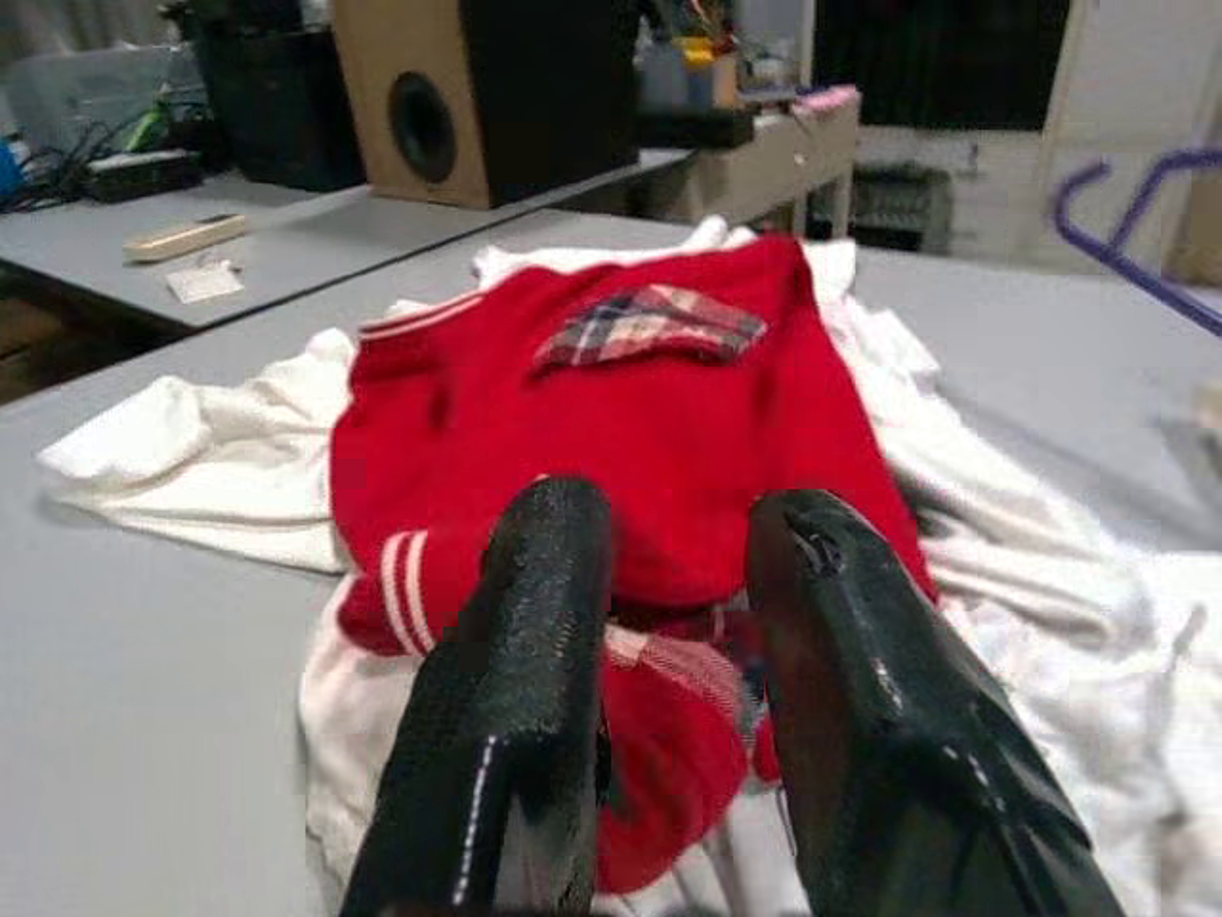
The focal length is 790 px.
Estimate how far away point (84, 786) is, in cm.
24.8
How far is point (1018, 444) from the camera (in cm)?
37.4
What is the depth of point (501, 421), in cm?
28.1
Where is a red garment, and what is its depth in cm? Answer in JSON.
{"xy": [461, 415], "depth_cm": 29.7}
